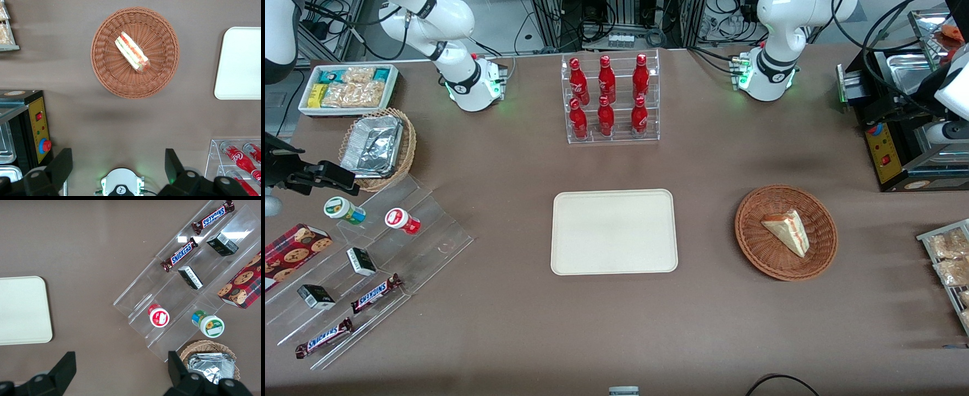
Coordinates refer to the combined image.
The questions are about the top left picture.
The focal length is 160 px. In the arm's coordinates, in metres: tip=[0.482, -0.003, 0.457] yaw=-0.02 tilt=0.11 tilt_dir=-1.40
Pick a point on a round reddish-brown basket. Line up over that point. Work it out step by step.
Round reddish-brown basket: at (163, 73)
Going straight down, the gripper lands at: (125, 82)
Offset right in the image ≈ 0.137 m
Offset up in the image ≈ 0.033 m
Image right, in the arm's axes = (cos(yaw), sin(yaw)) = (cos(-0.02), sin(-0.02)) = (1.000, -0.020)
Image up, in the arm's axes = (-sin(yaw), cos(yaw)) = (0.020, 1.000)
Move = offset right × image right + offset up × image up = 0.137 × (1.000, -0.020) + 0.033 × (0.020, 1.000) = (0.138, 0.030) m
New position = tip + move = (0.482, -0.003) + (0.138, 0.030) = (0.620, 0.027) m
Length of the move = √(0.138² + 0.030²) = 0.141 m
Lined up to begin with (within 0.02 m)? 0.141 ≥ 0.02, so no
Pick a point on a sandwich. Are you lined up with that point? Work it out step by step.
Sandwich: at (131, 53)
Going straight down, the gripper lands at: (125, 82)
Offset right in the image ≈ 0.022 m
Offset up in the image ≈ 0.103 m
Image right, in the arm's axes = (cos(yaw), sin(yaw)) = (cos(-0.02), sin(-0.02)) = (1.000, -0.020)
Image up, in the arm's axes = (-sin(yaw), cos(yaw)) = (0.020, 1.000)
Move = offset right × image right + offset up × image up = 0.022 × (1.000, -0.020) + 0.103 × (0.020, 1.000) = (0.024, 0.103) m
New position = tip + move = (0.482, -0.003) + (0.024, 0.103) = (0.506, 0.100) m
Length of the move = √(0.024² + 0.103²) = 0.106 m
Lined up (within 0.02 m)? 0.106 ≥ 0.02, so no
